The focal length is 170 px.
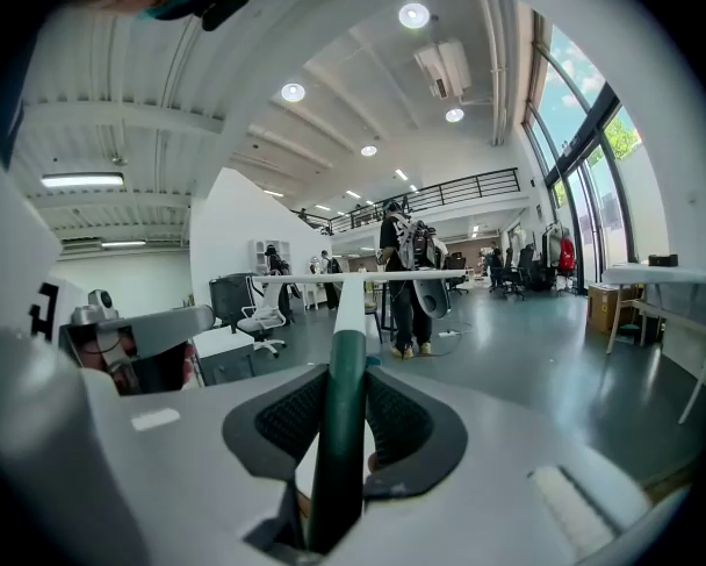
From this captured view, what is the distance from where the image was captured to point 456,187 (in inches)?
182.87

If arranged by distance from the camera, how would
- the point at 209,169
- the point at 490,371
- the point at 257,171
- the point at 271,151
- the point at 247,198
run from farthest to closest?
the point at 257,171 → the point at 271,151 → the point at 247,198 → the point at 209,169 → the point at 490,371

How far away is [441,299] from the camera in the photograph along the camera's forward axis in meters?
1.443

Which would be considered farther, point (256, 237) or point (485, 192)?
point (485, 192)

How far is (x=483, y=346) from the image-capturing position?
149.0 cm

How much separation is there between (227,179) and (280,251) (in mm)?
2001

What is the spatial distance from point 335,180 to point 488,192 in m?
6.031

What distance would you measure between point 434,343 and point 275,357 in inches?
70.15

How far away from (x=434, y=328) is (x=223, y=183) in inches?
182.18

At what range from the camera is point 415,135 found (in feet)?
15.622

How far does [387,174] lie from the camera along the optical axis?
599.9 centimetres

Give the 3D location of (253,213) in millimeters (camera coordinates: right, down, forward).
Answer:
(-2229, -1561, 3434)

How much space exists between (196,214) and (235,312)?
1.680 metres

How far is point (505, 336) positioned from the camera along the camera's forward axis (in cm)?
157.5

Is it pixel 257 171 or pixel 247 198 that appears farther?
pixel 257 171

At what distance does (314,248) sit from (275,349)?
11.874 ft

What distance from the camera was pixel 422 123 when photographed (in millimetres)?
4313

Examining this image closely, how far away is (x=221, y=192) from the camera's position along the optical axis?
2.723m

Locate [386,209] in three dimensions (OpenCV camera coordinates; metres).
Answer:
(0.323, -0.708, 1.599)

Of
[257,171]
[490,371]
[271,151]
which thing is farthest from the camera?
[257,171]

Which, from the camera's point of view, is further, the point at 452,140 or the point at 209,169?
the point at 452,140

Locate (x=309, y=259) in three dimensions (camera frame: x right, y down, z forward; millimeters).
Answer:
(-1237, -660, 4841)

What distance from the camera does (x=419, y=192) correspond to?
5442 millimetres
